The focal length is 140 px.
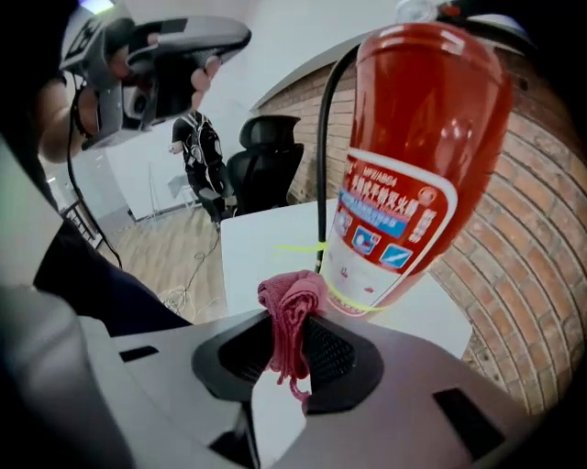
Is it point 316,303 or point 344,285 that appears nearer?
point 316,303

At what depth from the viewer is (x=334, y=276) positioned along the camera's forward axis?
16.0cm

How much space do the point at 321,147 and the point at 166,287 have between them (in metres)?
1.706

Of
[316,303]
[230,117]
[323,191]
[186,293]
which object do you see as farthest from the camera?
[230,117]

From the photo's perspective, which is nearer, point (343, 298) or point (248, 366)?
point (248, 366)

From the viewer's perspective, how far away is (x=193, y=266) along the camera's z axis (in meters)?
1.301

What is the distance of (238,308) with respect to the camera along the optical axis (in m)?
0.296

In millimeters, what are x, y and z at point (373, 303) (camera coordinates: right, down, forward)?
(98, 71, 139)

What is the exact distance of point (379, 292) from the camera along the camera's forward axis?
0.414 ft

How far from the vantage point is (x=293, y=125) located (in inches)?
21.70

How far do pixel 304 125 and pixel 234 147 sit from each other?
65.26 inches

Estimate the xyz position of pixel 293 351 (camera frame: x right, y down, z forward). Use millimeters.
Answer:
(4, 85, 92)

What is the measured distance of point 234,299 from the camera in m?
0.311

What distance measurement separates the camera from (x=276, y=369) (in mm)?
95

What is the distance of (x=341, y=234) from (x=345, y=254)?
0.021 m

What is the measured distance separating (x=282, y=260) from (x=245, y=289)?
0.431ft

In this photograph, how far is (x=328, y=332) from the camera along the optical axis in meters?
0.070
